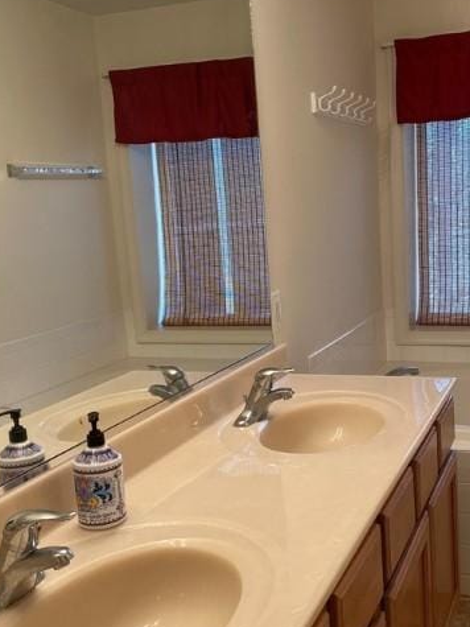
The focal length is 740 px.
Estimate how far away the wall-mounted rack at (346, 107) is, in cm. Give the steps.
Edges: (309, 97), (375, 110)
True span ≈ 27.5 cm
Span in the image = √((375 − 309)² + (110 − 97)²) = 67 px
Depth = focal length × true span ÷ span in the image = 740 × 27.5 ÷ 67 = 303.7 cm
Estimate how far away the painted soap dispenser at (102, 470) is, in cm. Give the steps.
Edges: (93, 410), (102, 529)
True span ≈ 20.2 cm
Span in the image = √((102 − 93)² + (529 − 410)²) = 119 px
Depth = focal length × true span ÷ span in the image = 740 × 20.2 ÷ 119 = 125.6 cm
